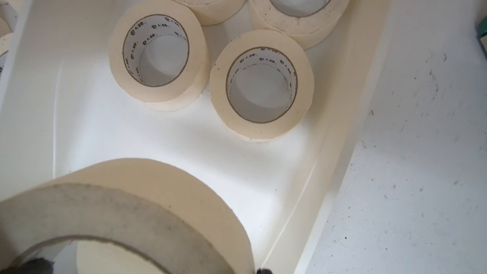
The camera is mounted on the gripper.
(1) If pixels are streamed from the bottom row upward, does the masking-tape roll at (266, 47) arrive after the art tape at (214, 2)?
Solution: no
(2) Measuring in pixels up from the bottom edge of the photo, is the art tape at a lesser height than the masking-tape roll?
Solution: no
